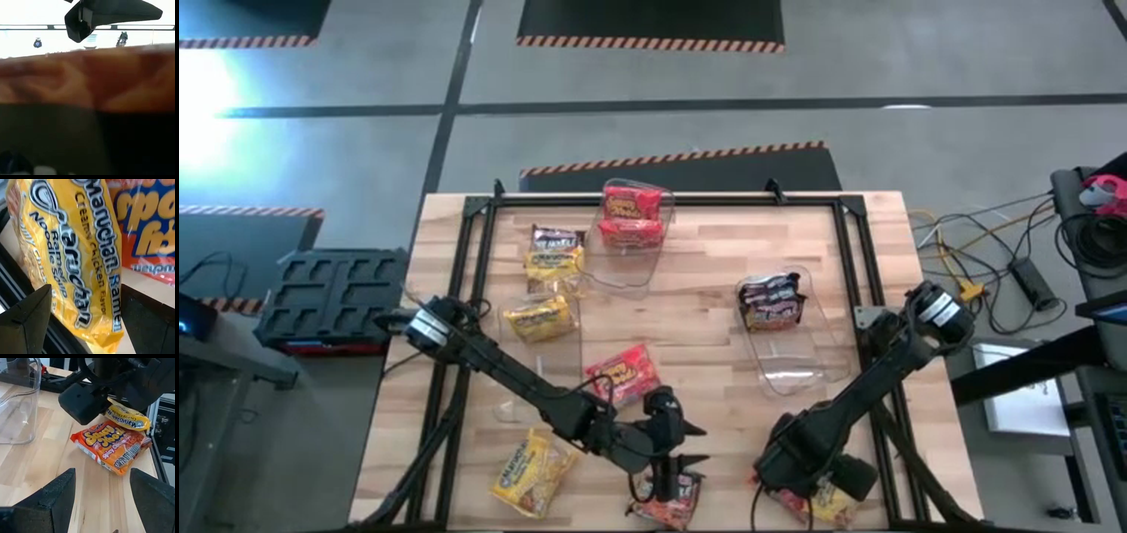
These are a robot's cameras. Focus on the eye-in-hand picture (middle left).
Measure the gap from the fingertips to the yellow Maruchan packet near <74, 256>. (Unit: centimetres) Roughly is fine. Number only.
3
